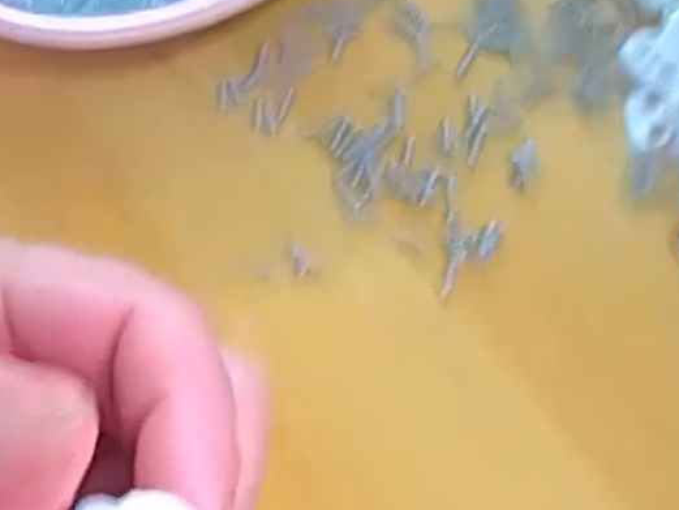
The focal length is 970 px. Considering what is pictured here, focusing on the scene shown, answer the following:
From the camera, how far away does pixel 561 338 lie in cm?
25.4

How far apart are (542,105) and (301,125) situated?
7.4 cm

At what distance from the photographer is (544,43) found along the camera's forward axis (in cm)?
29.7

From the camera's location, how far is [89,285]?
148mm

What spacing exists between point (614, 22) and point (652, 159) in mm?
50

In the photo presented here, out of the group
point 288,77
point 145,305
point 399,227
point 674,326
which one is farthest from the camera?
point 288,77

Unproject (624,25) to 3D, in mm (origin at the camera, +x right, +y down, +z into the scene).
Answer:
(86, -69, 291)

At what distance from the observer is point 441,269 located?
0.269m

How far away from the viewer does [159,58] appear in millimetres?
327

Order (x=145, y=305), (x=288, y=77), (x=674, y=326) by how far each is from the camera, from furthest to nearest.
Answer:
(x=288, y=77)
(x=674, y=326)
(x=145, y=305)

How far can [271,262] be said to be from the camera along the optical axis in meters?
0.280

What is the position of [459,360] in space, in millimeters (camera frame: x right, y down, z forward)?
(32, 28, 255)

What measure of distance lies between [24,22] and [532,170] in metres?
0.160

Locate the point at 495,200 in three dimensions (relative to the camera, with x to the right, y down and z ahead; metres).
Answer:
(0.045, -0.016, 0.275)

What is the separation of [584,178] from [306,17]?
10.8 centimetres

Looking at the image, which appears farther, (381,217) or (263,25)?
(263,25)

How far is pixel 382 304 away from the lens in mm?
268

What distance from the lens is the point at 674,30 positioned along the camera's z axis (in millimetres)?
282

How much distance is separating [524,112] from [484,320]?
67 millimetres

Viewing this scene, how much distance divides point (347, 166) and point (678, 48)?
10.1cm

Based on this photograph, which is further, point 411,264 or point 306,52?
point 306,52

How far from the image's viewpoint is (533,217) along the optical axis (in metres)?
0.271

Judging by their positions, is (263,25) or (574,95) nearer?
(574,95)
